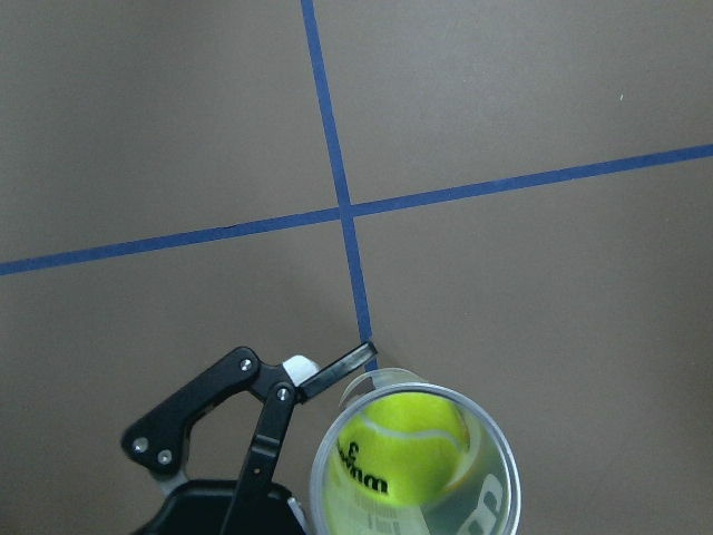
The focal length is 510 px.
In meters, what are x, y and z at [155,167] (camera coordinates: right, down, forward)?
(-0.164, -0.080, 0.419)

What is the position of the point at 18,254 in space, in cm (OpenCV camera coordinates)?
(-27.2, -0.9, 41.2)

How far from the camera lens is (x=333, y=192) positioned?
414 mm

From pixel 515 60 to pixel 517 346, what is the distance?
0.769 feet

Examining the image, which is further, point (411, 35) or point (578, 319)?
point (411, 35)

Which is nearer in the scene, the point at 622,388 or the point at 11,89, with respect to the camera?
the point at 622,388

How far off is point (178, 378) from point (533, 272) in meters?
0.288

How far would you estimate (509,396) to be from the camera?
0.392 metres

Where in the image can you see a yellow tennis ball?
(402,448)

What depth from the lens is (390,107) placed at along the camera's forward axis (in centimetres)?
42.3

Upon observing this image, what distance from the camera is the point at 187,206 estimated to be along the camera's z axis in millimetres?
415

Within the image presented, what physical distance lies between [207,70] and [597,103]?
1.061 ft

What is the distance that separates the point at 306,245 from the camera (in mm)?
409

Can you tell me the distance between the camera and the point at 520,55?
427 millimetres

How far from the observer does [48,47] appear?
0.434m

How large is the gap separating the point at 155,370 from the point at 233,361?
0.697 ft

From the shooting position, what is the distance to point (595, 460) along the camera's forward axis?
38.5 centimetres
